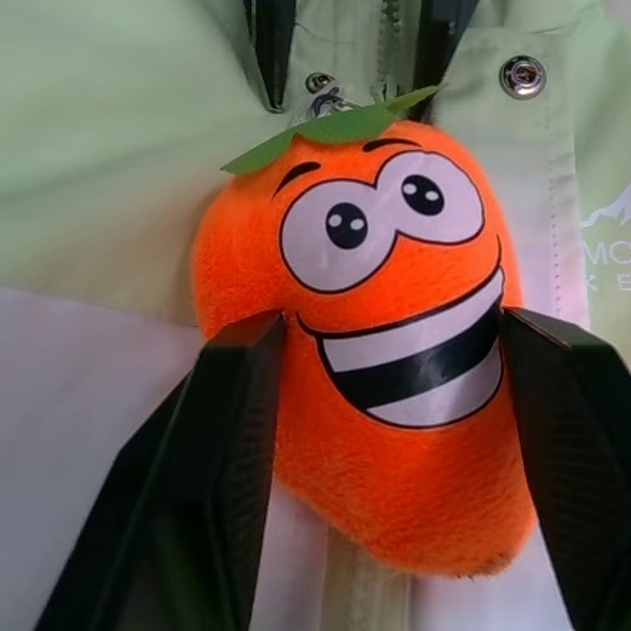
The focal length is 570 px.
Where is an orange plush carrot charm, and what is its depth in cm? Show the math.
Position in the image: (369, 234)
Opposite edges: (346, 113), (372, 551)
Span in pixels = sqrt((372 - 346)**2 + (551 - 113)**2) = 439 px
Real span ~ 7.6 cm
Distance from the camera = focal length * real span / span in pixels = 570 * 7.6 / 439 = 9.9 cm
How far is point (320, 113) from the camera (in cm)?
14.9
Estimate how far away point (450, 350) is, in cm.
9.2
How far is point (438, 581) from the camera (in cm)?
9.4
